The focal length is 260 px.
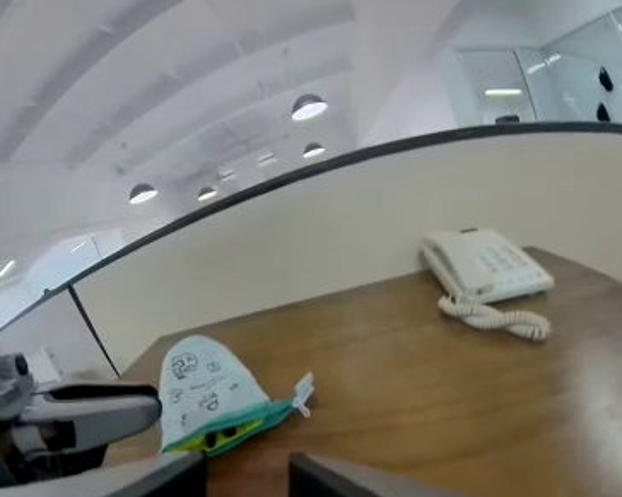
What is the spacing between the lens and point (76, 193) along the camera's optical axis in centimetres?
351.7

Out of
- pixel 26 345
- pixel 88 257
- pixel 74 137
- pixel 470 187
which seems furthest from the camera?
pixel 88 257

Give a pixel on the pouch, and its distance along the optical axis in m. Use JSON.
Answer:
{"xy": [204, 385], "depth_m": 0.267}

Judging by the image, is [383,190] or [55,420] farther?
[383,190]

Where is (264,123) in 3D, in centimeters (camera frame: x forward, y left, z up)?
(521.5, 85.0, 254.9)

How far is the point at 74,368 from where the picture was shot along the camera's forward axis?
25.85 inches

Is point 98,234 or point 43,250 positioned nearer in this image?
point 43,250

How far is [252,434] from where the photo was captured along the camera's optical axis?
0.701 ft

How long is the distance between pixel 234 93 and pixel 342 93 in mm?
2024

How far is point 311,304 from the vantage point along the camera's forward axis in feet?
1.806

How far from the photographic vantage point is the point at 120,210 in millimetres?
4405

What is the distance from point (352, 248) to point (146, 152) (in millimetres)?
5248

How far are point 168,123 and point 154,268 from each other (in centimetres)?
457.6

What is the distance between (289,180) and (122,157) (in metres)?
5.117

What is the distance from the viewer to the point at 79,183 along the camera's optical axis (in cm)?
358.4

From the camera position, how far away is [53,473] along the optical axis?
8.1 cm

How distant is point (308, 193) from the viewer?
0.572 meters

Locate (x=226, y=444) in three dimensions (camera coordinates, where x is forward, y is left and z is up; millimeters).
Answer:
(192, 77, -189)
